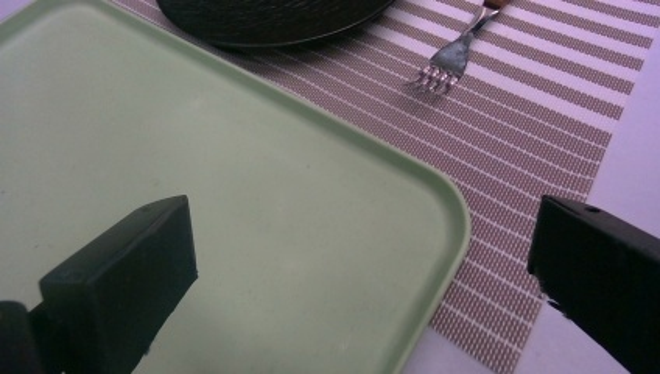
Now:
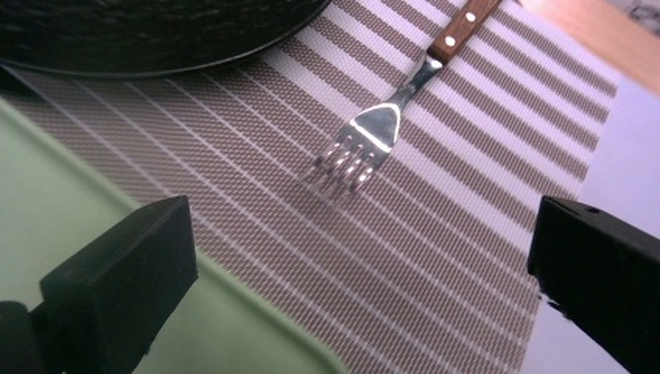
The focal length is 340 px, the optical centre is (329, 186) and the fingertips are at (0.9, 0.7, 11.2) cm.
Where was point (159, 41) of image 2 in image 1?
[299, 23]
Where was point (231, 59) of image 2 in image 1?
[344, 29]
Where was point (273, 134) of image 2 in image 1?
[381, 72]
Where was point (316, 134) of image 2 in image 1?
[410, 68]
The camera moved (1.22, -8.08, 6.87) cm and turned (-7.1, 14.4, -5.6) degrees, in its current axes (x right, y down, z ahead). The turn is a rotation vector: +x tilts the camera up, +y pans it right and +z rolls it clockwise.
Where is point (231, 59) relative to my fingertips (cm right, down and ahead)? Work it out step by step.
Same point in image 1: (344, 29)
Lens distortion: small
With the camera's turn undone = (344, 29) rotated by (7.1, -14.4, 5.6) degrees = (275, -31)
Shift in y = -31 − 59 = -90 px
Pixels from centre = -31 − 186 = -217 px
Depth = (focal length × move down − pixels from centre × move ahead) ÷ shift = (340 × (-8.08) − (-217) × 6.87) ÷ (-90) = (-2747.2 − (-1490.79)) ÷ (-90) = -1256.41 ÷ (-90) = 14.0 cm
Right of the camera = (x − centre x) × depth ÷ focal length = (231 − 329) × 14.0 ÷ 340 = -4.0 cm
Down from the camera = (y − centre y) × depth ÷ focal length = (59 − 186) × 14.0 ÷ 340 = -5.2 cm
From the fingertips = (right, down, depth) − fingertips = (-4.0, -5.2, 14.0) − (0.9, 0.7, 11.2) = (-4.9, -5.9, 2.8) cm
If I closed now, would that point be between the fingertips? no
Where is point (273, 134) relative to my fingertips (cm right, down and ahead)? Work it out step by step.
Same point in image 1: (381, 72)
Lens distortion: small
With the camera's turn undone = (381, 72) rotated by (7.1, -14.4, 5.6) degrees = (309, 26)
Shift in y = 26 − 134 = -108 px
Pixels from centre = 26 − 186 = -160 px
Depth = (focal length × move down − pixels from centre × move ahead) ÷ shift = (340 × (-8.08) − (-160) × 6.87) ÷ (-108) = (-2747.2 − (-1099.2)) ÷ (-108) = -1648 ÷ (-108) = 15.3 cm
Right of the camera = (x − centre x) × depth ÷ focal length = (273 − 329) × 15.3 ÷ 340 = -2.5 cm
Down from the camera = (y − centre y) × depth ÷ focal length = (134 − 186) × 15.3 ÷ 340 = -2.3 cm
From the fingertips = (right, down, depth) − fingertips = (-2.5, -2.3, 15.3) − (0.9, 0.7, 11.2) = (-3.4, -3.0, 4.1) cm
If I closed now, would that point be between the fingertips? no
